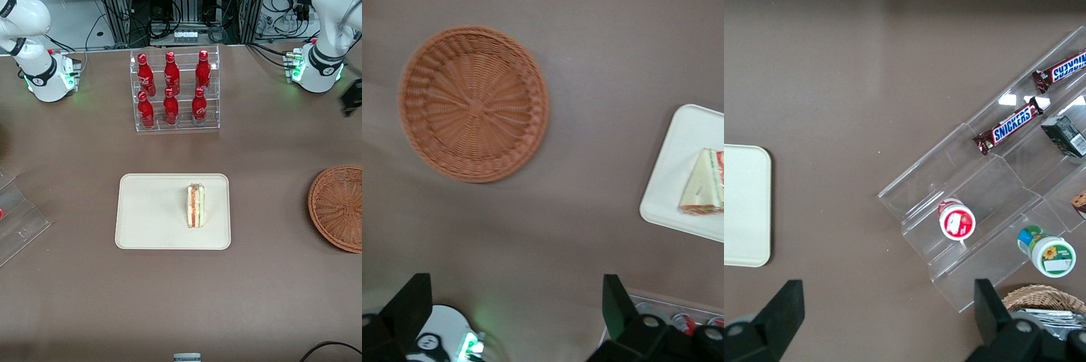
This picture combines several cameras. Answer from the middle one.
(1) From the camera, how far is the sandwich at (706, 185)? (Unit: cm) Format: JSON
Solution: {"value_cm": 57.3}
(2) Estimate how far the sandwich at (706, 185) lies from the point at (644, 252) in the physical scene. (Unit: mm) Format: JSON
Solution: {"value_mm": 205}
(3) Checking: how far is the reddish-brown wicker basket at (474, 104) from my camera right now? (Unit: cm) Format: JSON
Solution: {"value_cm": 60.2}
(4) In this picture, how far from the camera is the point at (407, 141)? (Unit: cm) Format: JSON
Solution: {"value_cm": 63.2}
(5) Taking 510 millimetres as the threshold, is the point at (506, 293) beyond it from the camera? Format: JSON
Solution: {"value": true}
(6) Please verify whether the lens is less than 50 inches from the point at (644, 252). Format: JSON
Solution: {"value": true}
